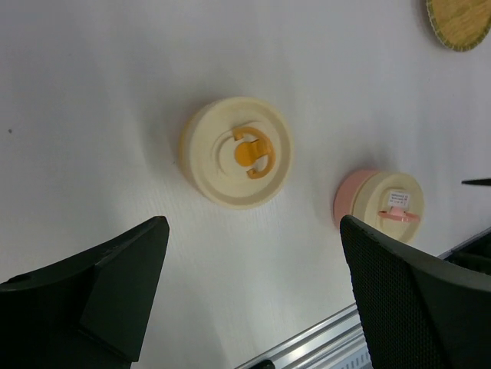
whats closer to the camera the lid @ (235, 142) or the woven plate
the lid
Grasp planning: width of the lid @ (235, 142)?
11.8 centimeters
